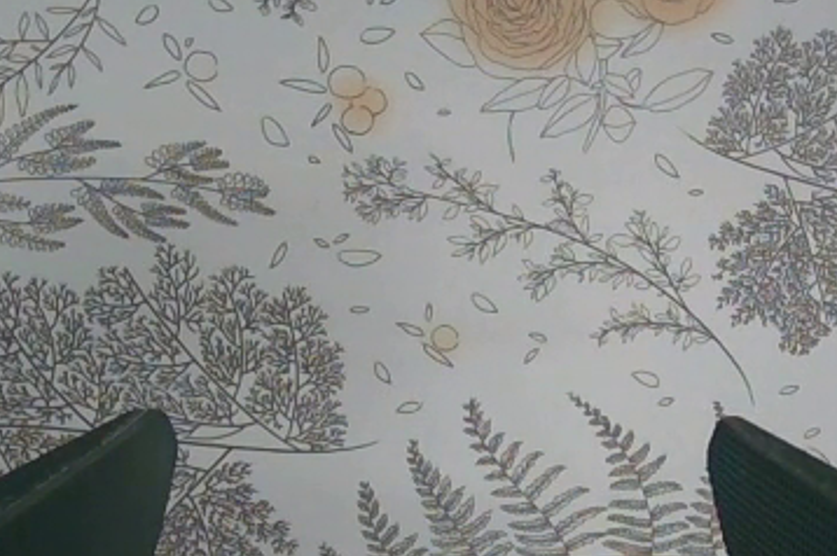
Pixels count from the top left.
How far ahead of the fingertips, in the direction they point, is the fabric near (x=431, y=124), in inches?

4.4 in

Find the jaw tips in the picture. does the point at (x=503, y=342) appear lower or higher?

higher

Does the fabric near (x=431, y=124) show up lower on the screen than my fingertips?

no

